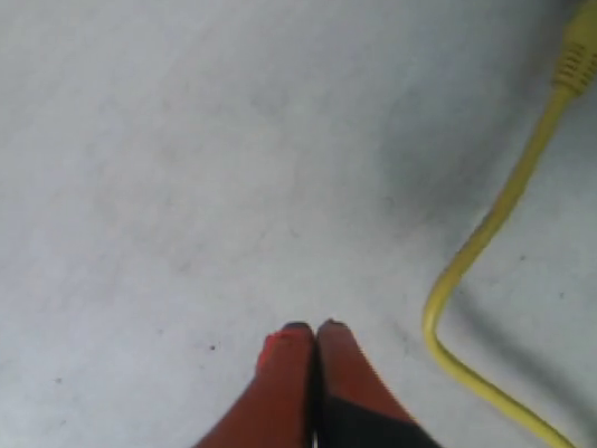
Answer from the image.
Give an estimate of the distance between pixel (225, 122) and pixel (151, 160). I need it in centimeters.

Around 2.4 centimeters.

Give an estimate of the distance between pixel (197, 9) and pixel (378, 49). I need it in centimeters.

Around 5.2 centimeters.

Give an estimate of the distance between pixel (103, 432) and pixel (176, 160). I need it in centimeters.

Around 8.6 centimeters.

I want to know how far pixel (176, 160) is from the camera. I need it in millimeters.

Around 160 millimeters.

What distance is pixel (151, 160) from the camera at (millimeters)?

Around 160 millimeters.

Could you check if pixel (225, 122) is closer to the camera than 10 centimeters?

No.

